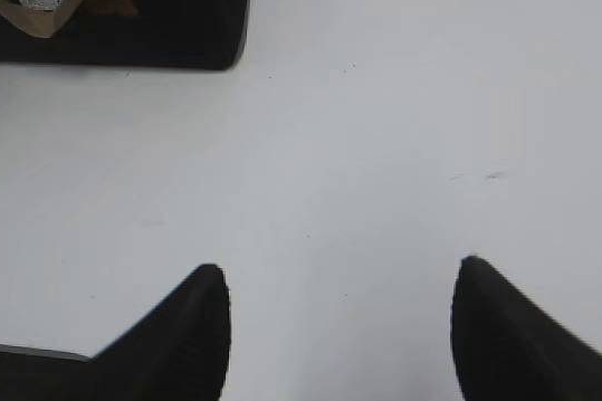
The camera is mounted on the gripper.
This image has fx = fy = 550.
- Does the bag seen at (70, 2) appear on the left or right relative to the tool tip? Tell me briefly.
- I'd say left.
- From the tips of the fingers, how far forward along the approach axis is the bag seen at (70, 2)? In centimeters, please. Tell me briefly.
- Around 29.2 cm forward.
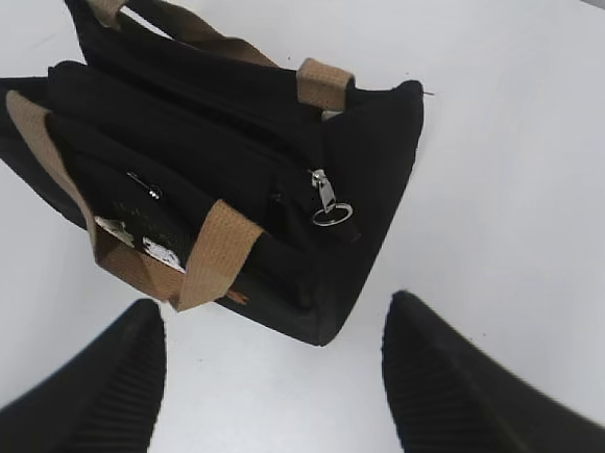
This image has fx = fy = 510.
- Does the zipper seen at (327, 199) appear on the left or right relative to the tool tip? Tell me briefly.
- I'd say right.
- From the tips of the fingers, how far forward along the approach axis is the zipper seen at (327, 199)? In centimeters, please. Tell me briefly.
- Around 14.0 cm forward.
